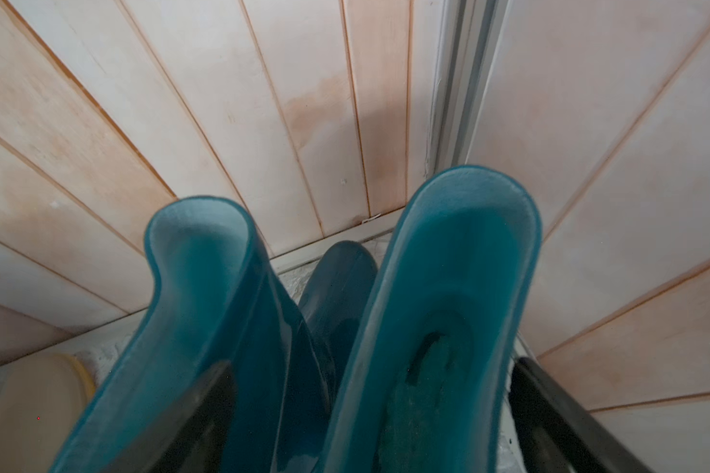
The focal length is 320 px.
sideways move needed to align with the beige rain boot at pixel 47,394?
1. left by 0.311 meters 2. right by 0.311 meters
1
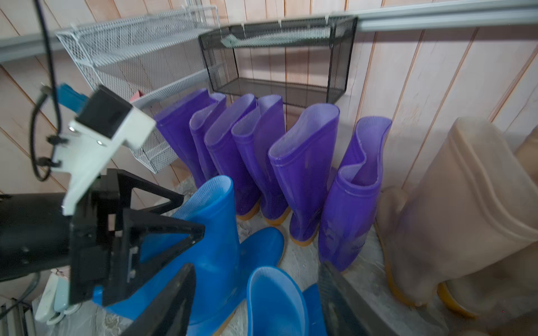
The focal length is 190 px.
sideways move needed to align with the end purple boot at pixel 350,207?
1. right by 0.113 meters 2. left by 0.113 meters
1
